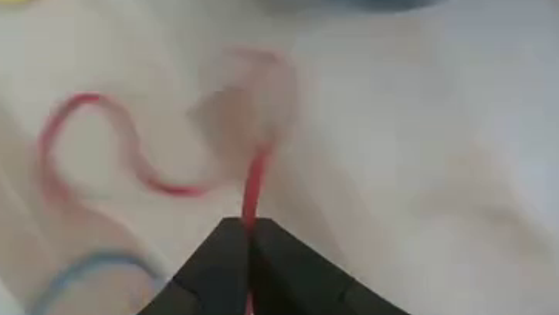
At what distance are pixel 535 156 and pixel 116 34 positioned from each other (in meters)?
0.17

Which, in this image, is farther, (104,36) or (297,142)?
(297,142)

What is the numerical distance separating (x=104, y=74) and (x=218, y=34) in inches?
1.75

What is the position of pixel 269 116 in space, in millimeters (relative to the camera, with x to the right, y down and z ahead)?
(-4, -16, 192)

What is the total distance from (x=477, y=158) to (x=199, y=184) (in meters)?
0.11

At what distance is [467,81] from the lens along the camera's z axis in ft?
0.69

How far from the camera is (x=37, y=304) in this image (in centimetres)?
18.0

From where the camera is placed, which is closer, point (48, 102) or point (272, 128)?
point (48, 102)

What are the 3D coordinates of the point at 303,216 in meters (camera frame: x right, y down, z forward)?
(0.009, 0.023, 0.202)

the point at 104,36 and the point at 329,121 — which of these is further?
the point at 329,121

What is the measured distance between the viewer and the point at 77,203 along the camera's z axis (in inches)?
7.03

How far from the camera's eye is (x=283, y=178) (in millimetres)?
197

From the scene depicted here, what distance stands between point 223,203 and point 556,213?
0.463 ft

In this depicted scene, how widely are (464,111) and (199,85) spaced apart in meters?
0.11

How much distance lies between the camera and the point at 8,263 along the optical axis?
0.17 meters

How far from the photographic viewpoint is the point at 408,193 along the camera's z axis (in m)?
0.21

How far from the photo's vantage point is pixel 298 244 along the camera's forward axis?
3.66 inches

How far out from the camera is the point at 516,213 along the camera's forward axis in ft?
0.74

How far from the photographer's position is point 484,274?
0.738ft

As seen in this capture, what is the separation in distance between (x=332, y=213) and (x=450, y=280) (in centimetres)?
5.9

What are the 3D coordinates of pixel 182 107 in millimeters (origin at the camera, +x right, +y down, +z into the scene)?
(-36, -19, 184)
